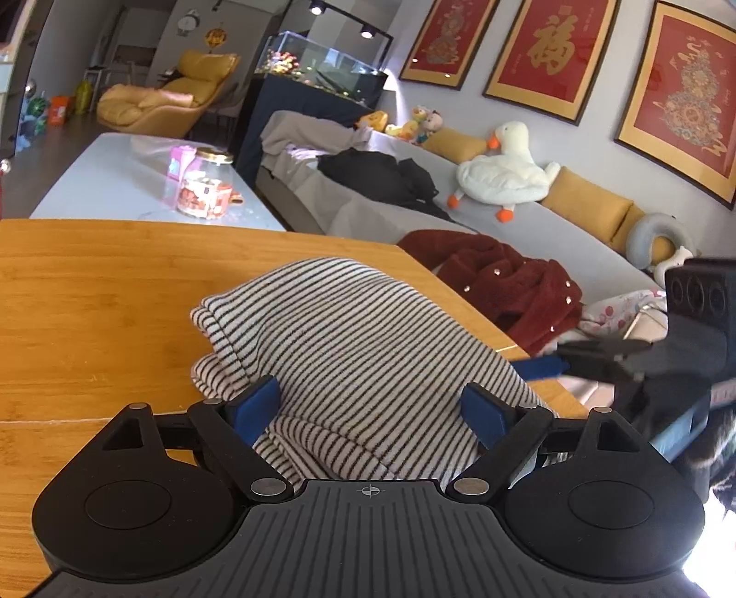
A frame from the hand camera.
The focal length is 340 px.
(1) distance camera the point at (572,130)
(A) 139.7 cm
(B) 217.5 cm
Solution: A
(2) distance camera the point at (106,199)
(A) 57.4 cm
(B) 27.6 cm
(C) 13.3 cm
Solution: A
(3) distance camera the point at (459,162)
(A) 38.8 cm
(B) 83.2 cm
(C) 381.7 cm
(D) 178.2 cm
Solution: D
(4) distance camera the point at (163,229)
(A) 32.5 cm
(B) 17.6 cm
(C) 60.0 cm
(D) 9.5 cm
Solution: A
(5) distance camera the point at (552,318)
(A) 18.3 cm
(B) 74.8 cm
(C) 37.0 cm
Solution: B
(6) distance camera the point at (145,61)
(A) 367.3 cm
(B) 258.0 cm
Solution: A
